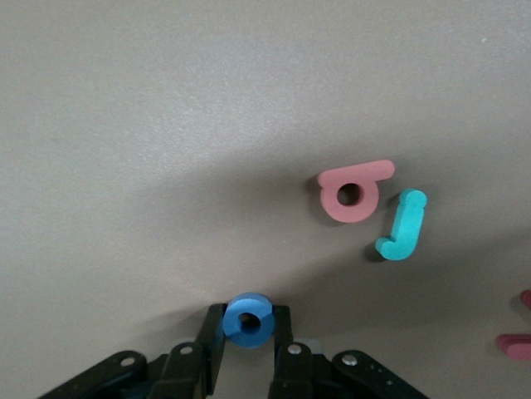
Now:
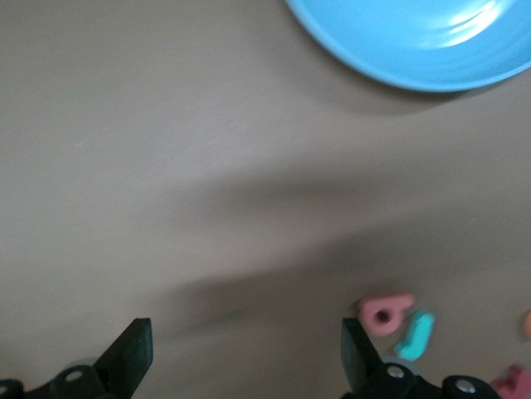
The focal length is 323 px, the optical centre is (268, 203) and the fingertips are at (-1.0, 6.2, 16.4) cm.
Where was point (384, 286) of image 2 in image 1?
[353, 151]
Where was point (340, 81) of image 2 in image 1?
out of view
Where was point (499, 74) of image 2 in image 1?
out of view
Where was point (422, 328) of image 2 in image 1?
[410, 212]
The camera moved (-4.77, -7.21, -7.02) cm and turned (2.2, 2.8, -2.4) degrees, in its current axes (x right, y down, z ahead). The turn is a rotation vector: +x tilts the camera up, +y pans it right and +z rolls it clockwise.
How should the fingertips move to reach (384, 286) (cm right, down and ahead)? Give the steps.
Match in image 1: (353, 151)
Lens distortion: small
Without the rotation = (353, 151) rotated by (-2.2, -2.8, 2.4) degrees = (338, 167)
Parallax in y = 167 - 286 = -119 px
Pixels from centre = 167 - 203 = -36 px
Depth = (focal length * move down - pixels from centre * move ahead) / parallax = (323 * (-7.21) - (-36) * (-7.02)) / (-119) = (-2328.83 - 252.72) / (-119) = -2581.55 / (-119) = 21.7 cm
Right of the camera: about 7.9 cm
Down from the camera: about 5.7 cm
Offset = (right, down, depth) - fingertips = (7.9, 5.7, 21.7) - (-1.0, 6.2, 16.4) = (8.9, -0.5, 5.3) cm
Would closing now pinch that exact spot? no
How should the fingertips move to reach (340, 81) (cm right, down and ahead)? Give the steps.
Match in image 1: out of view, so can't triangulate
Depth by eye: about 20.3 cm
Right of the camera = (x - centre x) * depth / focal length = (340 - 268) * 20.3 / 323 = 4.5 cm
Down from the camera = (y - centre y) * depth / focal length = (81 - 203) * 20.3 / 323 = -7.7 cm
Offset = (right, down, depth) - fingertips = (4.5, -7.7, 20.3) - (-1.0, 6.2, 16.4) = (5.5, -13.9, 3.9) cm
Would closing now pinch that exact spot? no
